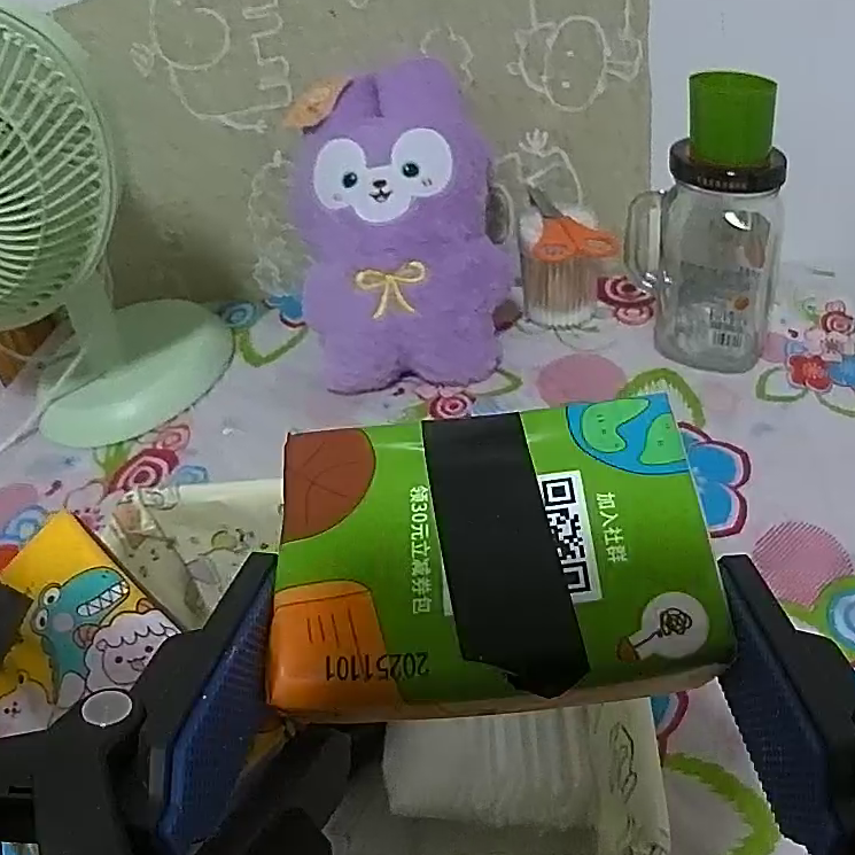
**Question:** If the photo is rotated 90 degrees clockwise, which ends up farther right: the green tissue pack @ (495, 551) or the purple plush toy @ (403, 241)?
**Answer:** the purple plush toy

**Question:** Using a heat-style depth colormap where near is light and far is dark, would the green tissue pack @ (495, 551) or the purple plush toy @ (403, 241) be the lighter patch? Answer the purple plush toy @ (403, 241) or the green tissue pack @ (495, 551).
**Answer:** the green tissue pack

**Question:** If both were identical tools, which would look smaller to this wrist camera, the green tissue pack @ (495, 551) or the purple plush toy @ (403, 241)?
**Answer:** the purple plush toy

